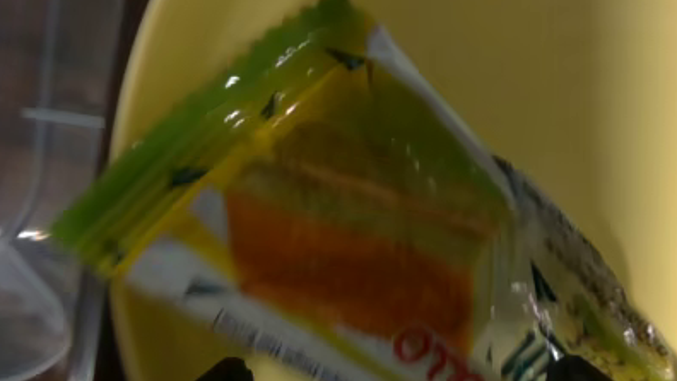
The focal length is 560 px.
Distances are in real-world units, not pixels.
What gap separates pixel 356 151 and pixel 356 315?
26mm

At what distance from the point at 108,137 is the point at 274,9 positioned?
37 millimetres

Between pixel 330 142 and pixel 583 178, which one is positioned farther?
pixel 583 178

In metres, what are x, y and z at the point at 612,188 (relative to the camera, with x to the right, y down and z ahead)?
(0.058, 0.000, 0.112)

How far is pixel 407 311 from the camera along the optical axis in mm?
89

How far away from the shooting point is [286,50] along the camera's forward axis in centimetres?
8.6

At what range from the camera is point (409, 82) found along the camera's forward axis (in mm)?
85

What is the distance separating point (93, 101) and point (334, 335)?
0.058 metres

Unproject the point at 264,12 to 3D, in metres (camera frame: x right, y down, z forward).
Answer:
(-0.012, -0.029, 0.092)

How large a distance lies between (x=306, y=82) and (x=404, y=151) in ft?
0.061

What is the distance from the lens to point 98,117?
0.101 meters

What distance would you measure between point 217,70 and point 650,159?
0.291 ft

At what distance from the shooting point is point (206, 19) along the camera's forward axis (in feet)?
0.286

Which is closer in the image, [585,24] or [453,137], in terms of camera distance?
[453,137]

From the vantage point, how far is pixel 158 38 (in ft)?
0.272

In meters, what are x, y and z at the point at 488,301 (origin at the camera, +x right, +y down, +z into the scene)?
(0.025, 0.018, 0.090)

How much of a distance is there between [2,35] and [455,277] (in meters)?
0.086

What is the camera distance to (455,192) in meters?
0.089

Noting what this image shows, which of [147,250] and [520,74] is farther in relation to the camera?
[520,74]

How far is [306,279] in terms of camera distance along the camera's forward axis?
8.7 cm

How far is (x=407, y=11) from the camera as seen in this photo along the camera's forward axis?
0.104 metres
